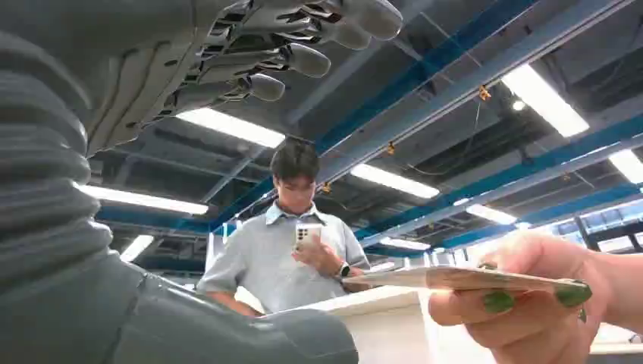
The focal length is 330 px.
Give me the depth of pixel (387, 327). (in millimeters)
682 mm
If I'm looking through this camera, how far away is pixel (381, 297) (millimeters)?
496 mm
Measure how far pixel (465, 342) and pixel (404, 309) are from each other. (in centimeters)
23.6 cm
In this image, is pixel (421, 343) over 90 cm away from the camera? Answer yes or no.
no
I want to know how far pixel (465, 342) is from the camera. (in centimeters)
42.9 cm
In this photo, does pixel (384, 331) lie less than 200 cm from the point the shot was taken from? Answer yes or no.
yes
